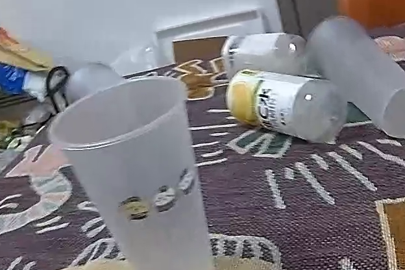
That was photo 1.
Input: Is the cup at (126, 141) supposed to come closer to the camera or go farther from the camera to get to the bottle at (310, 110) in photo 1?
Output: farther
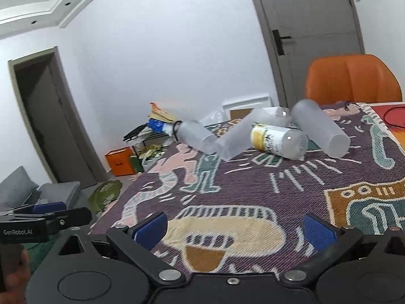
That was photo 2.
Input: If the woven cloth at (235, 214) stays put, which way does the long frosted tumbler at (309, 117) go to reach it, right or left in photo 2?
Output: left
